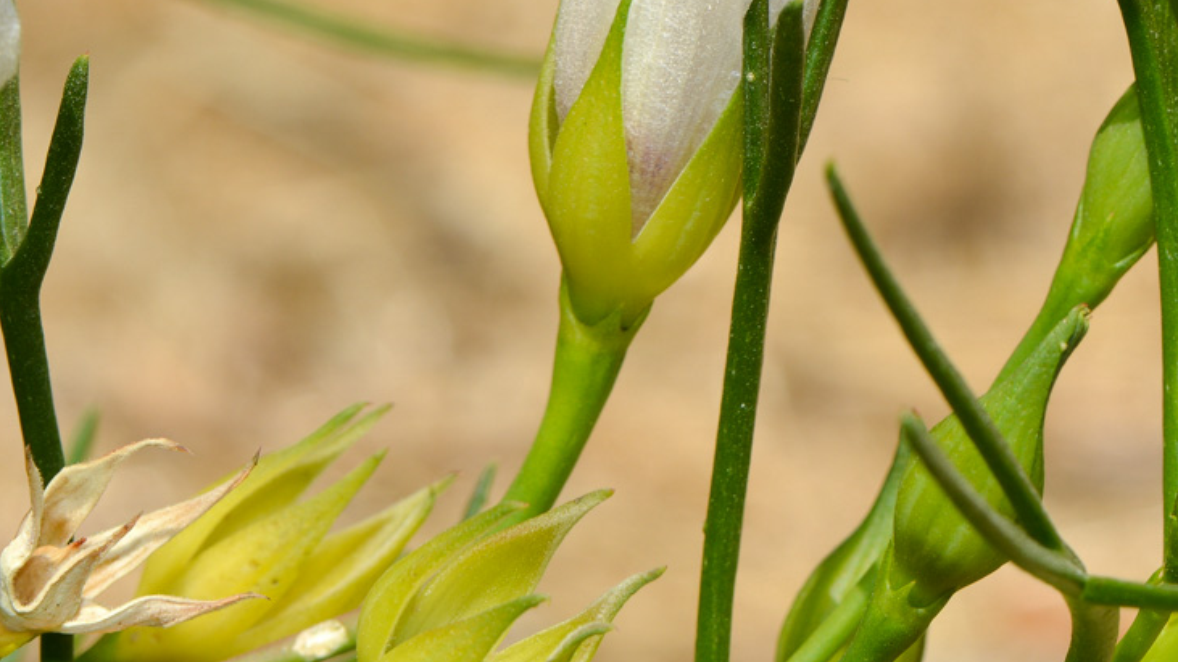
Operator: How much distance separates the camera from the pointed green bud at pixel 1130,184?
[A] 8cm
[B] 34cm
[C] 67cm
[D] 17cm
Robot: A
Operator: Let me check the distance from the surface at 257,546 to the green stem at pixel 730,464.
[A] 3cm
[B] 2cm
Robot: B
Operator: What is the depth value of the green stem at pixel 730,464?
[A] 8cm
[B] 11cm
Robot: A
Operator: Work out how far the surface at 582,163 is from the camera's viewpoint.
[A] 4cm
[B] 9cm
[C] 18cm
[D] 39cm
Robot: B
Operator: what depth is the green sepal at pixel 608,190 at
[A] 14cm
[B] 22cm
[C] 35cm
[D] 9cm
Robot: D
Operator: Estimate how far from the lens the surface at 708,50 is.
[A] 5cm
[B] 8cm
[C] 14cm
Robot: B
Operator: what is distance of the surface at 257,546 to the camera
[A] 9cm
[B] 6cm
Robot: A
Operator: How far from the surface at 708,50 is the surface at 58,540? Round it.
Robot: 3cm
